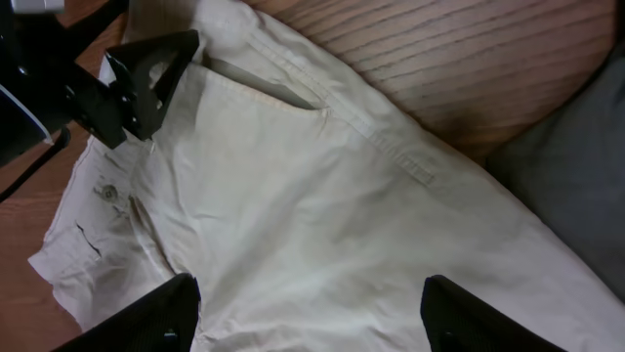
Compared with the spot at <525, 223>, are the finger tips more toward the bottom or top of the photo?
Bottom
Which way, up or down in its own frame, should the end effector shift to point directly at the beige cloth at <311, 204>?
Down
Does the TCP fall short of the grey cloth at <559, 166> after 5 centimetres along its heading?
Yes
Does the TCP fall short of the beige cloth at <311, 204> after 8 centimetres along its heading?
Yes
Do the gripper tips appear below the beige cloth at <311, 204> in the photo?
Yes
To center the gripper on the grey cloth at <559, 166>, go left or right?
Right
